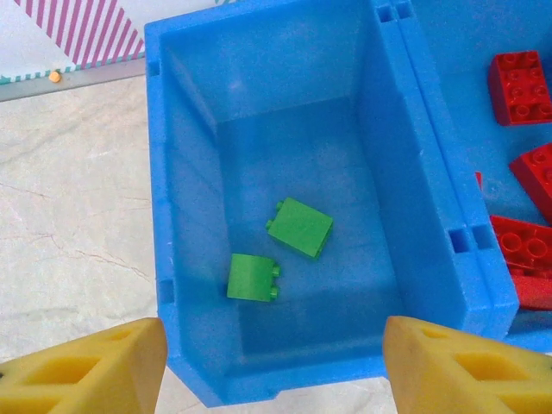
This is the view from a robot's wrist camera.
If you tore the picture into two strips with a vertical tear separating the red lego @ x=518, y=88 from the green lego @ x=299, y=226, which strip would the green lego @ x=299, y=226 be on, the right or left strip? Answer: left
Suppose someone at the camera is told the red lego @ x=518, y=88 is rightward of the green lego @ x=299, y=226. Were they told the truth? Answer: yes
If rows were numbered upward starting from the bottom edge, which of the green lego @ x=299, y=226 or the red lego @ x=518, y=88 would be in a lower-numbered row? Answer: the green lego
